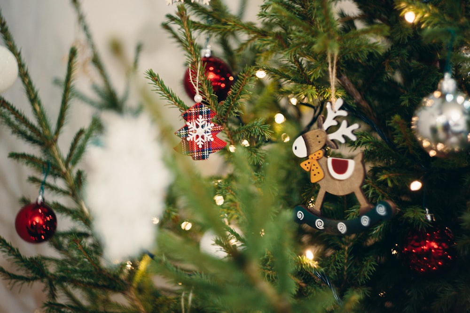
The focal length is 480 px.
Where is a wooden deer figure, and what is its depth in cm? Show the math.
Location: (334, 169)
Endpoints: (318, 117), (355, 228)
Size in the image = √((355 − 318)² + (228 − 117)²) = 117 px
Physical size ≈ 11.1 cm
Depth = focal length × physical size ÷ size in the image = 480 × 11.1 ÷ 117 = 45.5 cm
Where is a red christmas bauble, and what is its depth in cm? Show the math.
Location: (429, 249)
Endpoints: (404, 259), (453, 239)
Size in the image = √((453 − 404)² + (259 − 239)²) = 53 px
Physical size ≈ 5.3 cm
Depth = focal length × physical size ÷ size in the image = 480 × 5.3 ÷ 53 = 48.0 cm
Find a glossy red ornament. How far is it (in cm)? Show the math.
Location: (213, 75)
Endpoints: (183, 82), (232, 74)
Size in the image = √((232 − 183)² + (82 − 74)²) = 50 px
Physical size ≈ 6.0 cm
Depth = focal length × physical size ÷ size in the image = 480 × 6.0 ÷ 50 = 57.6 cm
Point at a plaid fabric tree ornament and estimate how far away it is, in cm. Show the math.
Location: (199, 133)
Endpoints: (199, 103), (200, 159)
Size in the image = √((200 − 199)² + (159 − 103)²) = 56 px
Physical size ≈ 6.1 cm
Depth = focal length × physical size ÷ size in the image = 480 × 6.1 ÷ 56 = 52.3 cm
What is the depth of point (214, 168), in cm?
79.1
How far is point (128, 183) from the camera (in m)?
0.641
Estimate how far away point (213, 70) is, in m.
0.563
